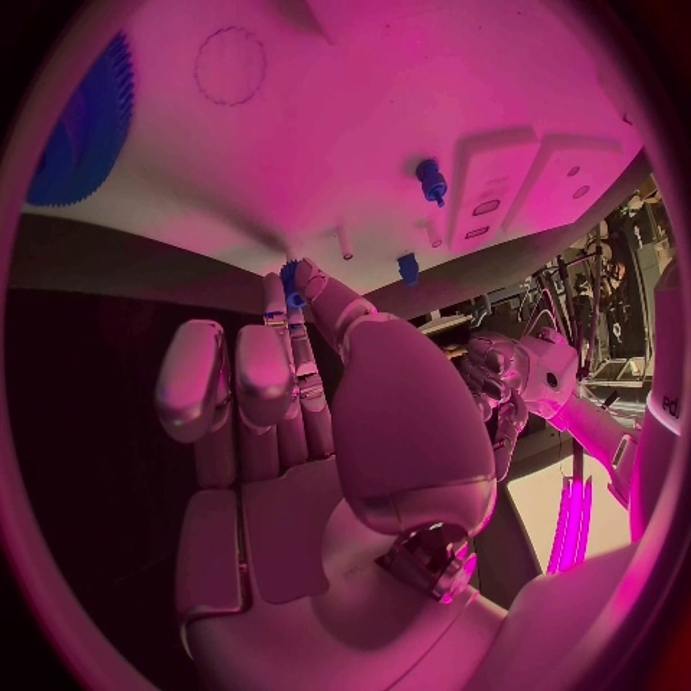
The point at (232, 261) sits 0.13 m from the camera.
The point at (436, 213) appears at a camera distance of 0.13 m.
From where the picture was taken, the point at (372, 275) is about 0.22 m away.
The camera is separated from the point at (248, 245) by 0.12 m.
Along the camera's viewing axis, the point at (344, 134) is 0.06 m out.
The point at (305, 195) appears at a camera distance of 0.09 m.
